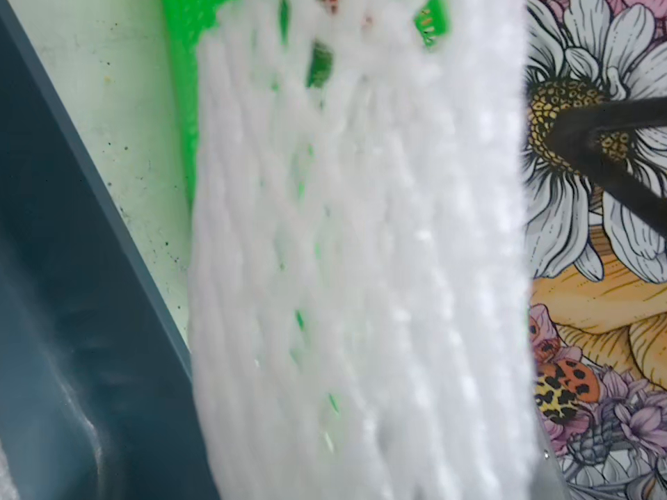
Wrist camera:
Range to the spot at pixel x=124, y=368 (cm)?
16.6 cm

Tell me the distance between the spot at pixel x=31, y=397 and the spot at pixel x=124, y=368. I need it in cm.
4.2 cm

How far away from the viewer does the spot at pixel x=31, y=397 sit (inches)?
6.5 in

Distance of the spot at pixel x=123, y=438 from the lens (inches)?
7.2 in

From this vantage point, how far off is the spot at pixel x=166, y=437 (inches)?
6.7 in

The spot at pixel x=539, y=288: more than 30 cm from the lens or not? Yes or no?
Yes

